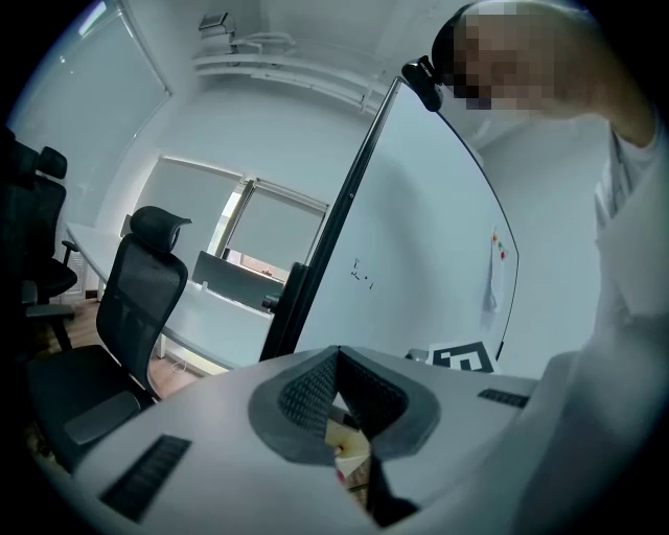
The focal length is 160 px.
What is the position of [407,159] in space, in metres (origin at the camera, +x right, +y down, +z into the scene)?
(0.132, -0.201, 0.246)

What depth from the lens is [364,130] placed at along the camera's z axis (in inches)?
48.84

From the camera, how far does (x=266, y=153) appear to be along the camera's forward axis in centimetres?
113.3

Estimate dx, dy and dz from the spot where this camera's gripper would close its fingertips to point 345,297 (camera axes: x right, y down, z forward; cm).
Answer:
(0.5, -1.1, 10.4)

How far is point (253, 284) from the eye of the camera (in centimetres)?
100.3

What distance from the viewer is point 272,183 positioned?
3.926 ft

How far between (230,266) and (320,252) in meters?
1.050

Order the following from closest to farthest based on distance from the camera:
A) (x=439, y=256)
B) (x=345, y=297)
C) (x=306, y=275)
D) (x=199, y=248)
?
(x=306, y=275), (x=345, y=297), (x=439, y=256), (x=199, y=248)

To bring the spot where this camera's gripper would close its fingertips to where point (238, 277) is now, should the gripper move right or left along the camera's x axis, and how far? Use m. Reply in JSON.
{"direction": "left", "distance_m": 0.675}

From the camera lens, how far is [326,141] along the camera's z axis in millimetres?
1205

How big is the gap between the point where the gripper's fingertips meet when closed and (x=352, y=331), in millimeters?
121

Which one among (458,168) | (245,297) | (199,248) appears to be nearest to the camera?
(458,168)

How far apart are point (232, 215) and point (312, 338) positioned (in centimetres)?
140.3

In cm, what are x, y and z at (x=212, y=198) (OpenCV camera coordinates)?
(-108.7, -60.9, 111.7)

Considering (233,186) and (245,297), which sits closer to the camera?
(245,297)

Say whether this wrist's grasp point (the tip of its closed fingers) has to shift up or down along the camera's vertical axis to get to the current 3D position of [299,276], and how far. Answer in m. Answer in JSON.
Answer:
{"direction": "up", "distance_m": 0.042}

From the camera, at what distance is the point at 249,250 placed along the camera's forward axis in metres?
1.213

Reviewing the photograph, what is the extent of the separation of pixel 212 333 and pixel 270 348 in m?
0.682

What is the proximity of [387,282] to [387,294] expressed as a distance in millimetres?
18

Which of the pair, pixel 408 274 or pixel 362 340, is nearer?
pixel 362 340

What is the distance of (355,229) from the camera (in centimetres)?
21.4

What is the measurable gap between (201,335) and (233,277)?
50.6 centimetres

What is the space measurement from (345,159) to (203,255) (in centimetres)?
139.5

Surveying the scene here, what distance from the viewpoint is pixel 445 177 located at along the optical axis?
0.953 feet

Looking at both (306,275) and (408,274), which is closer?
(306,275)

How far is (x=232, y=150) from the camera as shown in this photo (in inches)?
42.49

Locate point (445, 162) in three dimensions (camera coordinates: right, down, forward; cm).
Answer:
(26.3, -25.2, 29.2)
